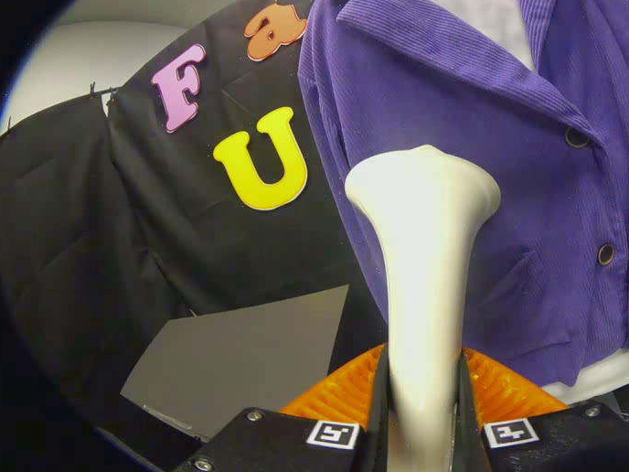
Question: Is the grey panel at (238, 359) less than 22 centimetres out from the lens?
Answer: no

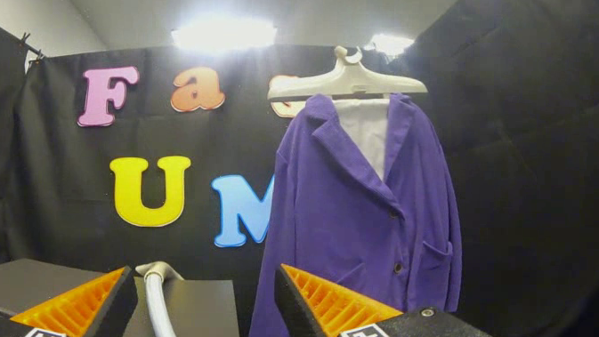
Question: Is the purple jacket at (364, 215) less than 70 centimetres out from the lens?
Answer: yes

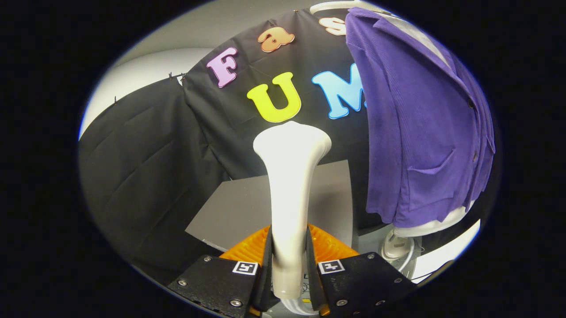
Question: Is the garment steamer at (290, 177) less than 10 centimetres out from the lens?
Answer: no

